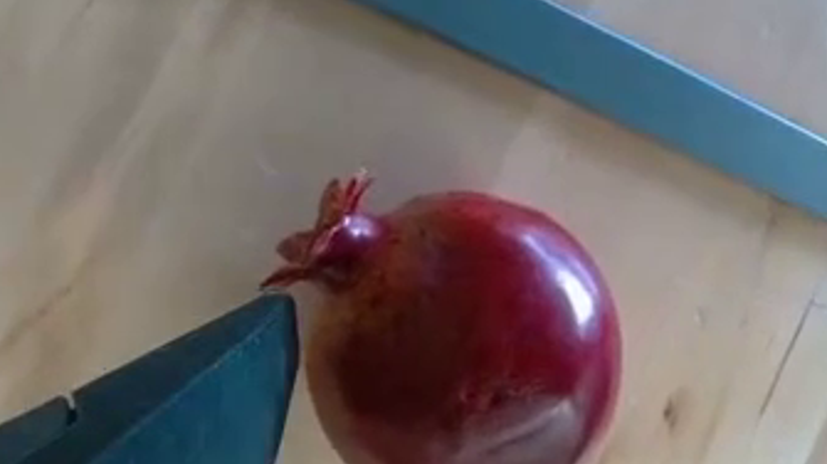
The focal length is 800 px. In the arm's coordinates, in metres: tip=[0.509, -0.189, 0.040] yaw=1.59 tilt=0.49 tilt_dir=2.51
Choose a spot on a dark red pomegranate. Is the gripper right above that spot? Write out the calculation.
Dark red pomegranate: pixel (462, 354)
Going straight down, the gripper lands at: (592, 319)
Offset right in the image: about -0.019 m
Offset up in the image: about -0.004 m
Image right, in the arm's axes = (cos(yaw), sin(yaw)) = (cos(1.59), sin(1.59)) = (-0.019, 1.000)
Image up, in the arm's axes = (-sin(yaw), cos(yaw)) = (-1.000, -0.019)
Move = offset right * image right + offset up * image up = -0.019 * (-0.019, 1.000) + (-0.004) * (-1.000, -0.019) = (0.004, -0.019) m
Target = tip + move = (0.509, -0.189) + (0.004, -0.019) = (0.513, -0.208) m
Distance to move = sqrt(0.004^2 + (-0.019)^2) = 0.019 m
Lined up (within 0.02 m)? 0.019 < 0.02, so yes
